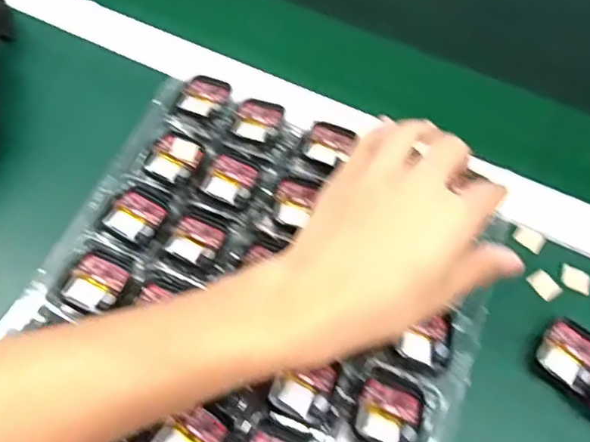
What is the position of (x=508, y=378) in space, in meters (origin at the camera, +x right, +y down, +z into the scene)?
(0.132, 0.098, 0.411)

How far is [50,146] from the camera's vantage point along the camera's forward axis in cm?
44.8

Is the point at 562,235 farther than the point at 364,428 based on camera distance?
Yes

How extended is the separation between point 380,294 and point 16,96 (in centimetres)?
33.3

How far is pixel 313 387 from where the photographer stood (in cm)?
36.7

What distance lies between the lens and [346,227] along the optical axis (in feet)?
1.061

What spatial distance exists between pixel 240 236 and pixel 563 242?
23.1 cm

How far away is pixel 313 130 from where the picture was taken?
0.457 meters

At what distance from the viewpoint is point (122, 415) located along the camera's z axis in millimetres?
278

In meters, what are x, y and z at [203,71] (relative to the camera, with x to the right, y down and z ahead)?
(-0.074, -0.121, 0.475)

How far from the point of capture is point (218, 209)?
0.423 meters

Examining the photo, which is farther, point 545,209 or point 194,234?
point 545,209

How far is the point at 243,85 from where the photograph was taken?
0.466 metres

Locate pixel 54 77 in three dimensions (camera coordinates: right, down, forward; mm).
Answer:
(-197, -117, 469)

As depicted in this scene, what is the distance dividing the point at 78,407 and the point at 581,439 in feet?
0.984

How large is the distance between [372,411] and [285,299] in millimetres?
109

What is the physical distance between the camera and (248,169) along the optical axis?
0.442m

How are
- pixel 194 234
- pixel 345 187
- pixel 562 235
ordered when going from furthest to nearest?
1. pixel 562 235
2. pixel 194 234
3. pixel 345 187

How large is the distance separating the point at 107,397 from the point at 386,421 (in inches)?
6.54

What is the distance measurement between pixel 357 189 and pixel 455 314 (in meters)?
0.117

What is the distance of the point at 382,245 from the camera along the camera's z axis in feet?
1.044

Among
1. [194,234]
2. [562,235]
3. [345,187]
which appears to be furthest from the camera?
[562,235]
